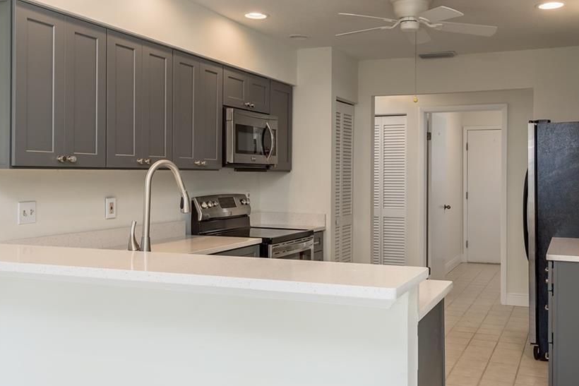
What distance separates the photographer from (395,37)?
16.4 ft

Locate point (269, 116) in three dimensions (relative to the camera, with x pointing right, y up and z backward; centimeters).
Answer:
(-15, 60, -504)

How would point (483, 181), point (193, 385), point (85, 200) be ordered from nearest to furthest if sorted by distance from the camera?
point (193, 385), point (85, 200), point (483, 181)

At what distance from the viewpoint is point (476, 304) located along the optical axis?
6439mm

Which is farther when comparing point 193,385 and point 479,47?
point 479,47

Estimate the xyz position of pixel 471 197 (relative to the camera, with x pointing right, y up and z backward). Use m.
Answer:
(2.67, -0.07, -9.43)

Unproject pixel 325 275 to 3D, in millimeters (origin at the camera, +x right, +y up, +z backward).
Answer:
(102, -228, -1795)

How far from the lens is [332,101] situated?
17.7 feet

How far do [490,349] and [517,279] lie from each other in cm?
185

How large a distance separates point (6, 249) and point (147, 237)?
0.54m

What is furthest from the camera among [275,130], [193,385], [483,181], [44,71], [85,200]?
[483,181]

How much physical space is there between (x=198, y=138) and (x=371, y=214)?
2344 millimetres

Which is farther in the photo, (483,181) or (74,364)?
(483,181)

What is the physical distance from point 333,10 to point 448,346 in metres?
2.59

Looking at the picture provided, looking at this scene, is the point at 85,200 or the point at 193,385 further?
the point at 85,200

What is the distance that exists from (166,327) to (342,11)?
8.94 feet

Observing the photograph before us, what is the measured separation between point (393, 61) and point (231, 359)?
4.44 metres

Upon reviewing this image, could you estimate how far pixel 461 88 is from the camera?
227 inches

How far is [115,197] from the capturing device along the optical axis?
158 inches

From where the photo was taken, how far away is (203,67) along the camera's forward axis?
13.9ft

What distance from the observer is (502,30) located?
478 centimetres

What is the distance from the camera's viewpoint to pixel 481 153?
9.35 metres

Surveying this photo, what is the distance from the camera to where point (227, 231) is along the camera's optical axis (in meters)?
4.99
